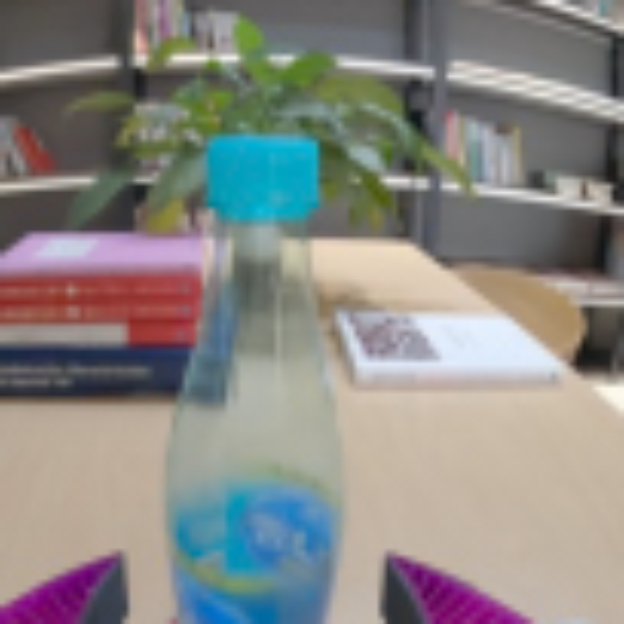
Q1. Depth-wise, pixel (308, 27) or pixel (602, 406): which comes first?
A1. Pixel (602, 406) is nearer the lens.

Q2. For pixel (76, 241) and pixel (64, 388), whose distance to the camera is larger?
A2. The farther one is pixel (76, 241).

Q3. How far does the camera sit from pixel (211, 339) (m)?
A3. Roughly 0.145 meters from the viewpoint.

Q4. I'd like to know which is nearer the camera: pixel (229, 156) or pixel (70, 9).
A4. Pixel (229, 156), I think.

Q5. Can you estimate how far pixel (76, 241) is from pixel (70, 9) (m)?
A5. Looks like 1.795 meters.

Q6. What's the length of the vector from pixel (602, 406) to pixel (308, 27) (m)?
A6. It's about 1.887 meters.

